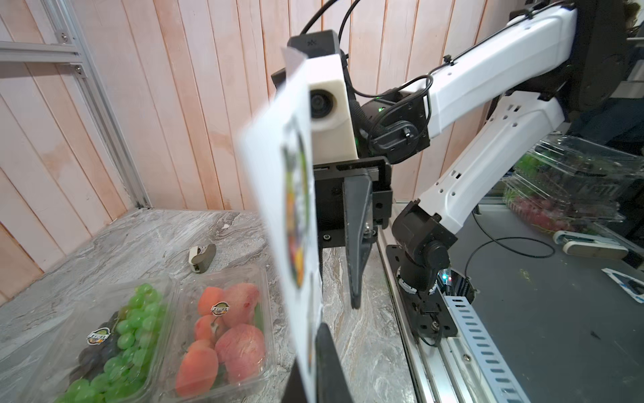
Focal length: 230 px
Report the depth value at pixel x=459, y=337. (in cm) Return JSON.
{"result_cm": 34.3}

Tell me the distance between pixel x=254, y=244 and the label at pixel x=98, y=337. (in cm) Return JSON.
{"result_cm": 28.6}

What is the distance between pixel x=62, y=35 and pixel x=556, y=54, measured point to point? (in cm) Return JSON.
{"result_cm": 90.5}

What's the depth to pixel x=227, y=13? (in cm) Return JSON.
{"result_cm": 50.2}

